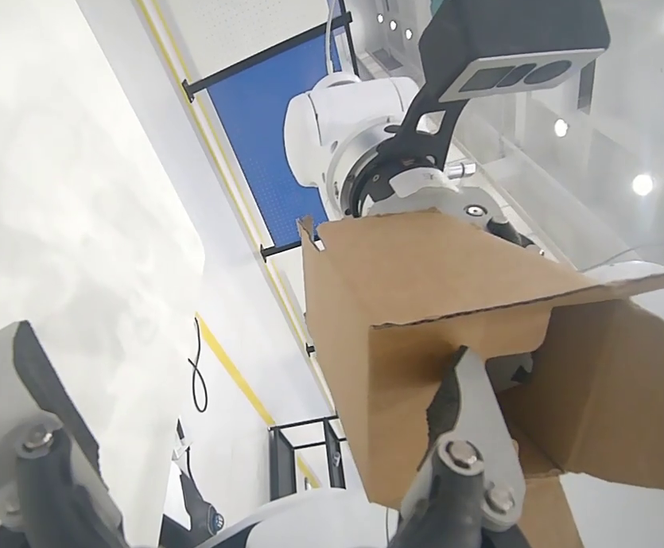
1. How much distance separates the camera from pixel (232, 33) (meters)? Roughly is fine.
2.6
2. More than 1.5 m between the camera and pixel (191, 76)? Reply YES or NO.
YES
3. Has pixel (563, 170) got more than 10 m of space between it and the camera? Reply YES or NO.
NO
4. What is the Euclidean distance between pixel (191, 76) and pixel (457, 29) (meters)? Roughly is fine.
3.1
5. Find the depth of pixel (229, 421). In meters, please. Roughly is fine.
1.9
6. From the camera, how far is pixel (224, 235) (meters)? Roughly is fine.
2.7
